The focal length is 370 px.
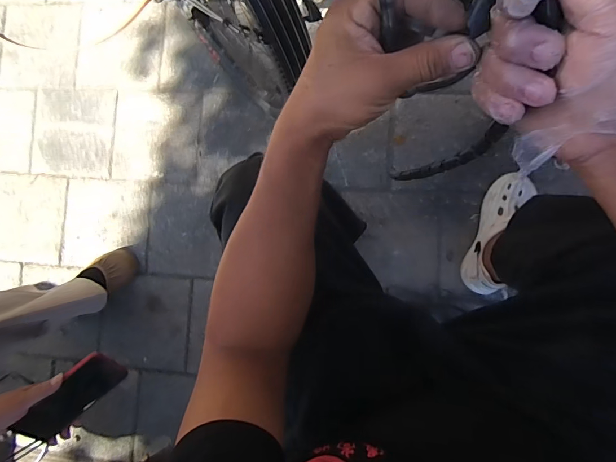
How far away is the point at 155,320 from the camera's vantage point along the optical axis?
0.941 metres

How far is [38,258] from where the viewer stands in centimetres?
91.2

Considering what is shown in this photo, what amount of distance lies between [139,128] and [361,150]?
566 mm

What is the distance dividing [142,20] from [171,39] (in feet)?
0.319

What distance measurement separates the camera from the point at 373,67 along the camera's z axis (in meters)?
0.254

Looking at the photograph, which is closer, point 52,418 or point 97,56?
point 52,418

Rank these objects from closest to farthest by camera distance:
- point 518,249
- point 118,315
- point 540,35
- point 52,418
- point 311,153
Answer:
point 540,35 < point 311,153 < point 52,418 < point 518,249 < point 118,315

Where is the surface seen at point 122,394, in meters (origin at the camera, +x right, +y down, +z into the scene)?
(-0.485, 0.424, 0.953)

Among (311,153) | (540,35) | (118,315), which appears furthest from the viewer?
(118,315)

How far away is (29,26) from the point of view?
3.273 feet

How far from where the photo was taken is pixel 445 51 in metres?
0.250

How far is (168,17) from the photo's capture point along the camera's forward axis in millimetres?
949

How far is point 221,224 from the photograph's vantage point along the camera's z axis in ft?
1.382

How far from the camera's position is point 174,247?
0.924 metres

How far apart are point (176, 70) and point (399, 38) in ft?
2.766

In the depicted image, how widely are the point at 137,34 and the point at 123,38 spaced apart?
0.041 meters

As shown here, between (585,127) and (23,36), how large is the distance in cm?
132.7

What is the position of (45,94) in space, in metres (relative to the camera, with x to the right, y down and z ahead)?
(-0.710, -0.369, 0.958)

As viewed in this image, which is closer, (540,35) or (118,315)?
(540,35)

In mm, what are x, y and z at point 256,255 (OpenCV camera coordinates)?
(-46, 21, 321)

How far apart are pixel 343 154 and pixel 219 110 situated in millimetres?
335

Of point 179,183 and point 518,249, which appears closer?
point 518,249

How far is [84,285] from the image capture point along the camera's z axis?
80.8 cm
